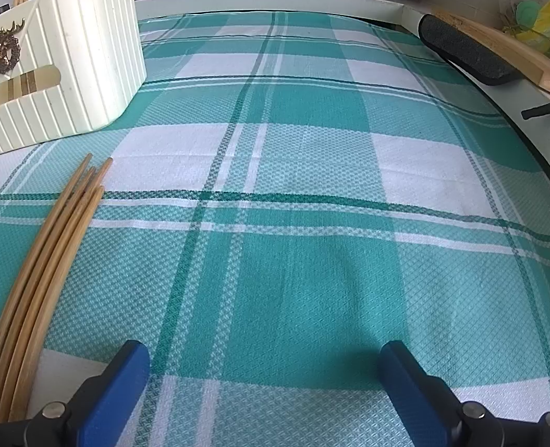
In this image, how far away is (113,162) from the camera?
0.191 metres

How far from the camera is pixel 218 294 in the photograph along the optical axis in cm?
12.7

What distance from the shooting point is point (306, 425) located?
0.092 m

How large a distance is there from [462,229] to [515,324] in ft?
0.197

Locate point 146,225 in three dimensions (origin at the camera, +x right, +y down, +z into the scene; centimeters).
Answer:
(-6.5, 0.0, 15.3)

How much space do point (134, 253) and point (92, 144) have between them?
12.3 cm

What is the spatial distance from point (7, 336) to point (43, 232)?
6.1cm

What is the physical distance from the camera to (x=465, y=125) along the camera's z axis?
246mm

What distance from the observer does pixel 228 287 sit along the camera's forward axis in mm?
130

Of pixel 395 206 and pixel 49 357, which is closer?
pixel 49 357

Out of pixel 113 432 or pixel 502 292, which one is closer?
pixel 113 432

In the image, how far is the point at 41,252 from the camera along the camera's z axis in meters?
0.137

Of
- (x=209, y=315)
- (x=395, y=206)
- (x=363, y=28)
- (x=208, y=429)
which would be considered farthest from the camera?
(x=363, y=28)

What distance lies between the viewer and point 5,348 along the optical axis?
3.84 inches

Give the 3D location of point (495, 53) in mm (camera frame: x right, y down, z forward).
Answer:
(238, -191, 249)

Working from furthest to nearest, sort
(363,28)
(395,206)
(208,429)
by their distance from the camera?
(363,28)
(395,206)
(208,429)

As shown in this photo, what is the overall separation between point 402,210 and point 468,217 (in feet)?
0.144

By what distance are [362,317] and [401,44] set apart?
0.481m

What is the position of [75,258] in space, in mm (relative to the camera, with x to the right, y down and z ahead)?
(-100, 16, 138)

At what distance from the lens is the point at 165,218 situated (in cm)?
15.6

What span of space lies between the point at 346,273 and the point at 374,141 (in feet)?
0.376

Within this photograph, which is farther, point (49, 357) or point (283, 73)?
point (283, 73)

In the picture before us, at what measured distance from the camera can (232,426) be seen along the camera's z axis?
0.299 ft
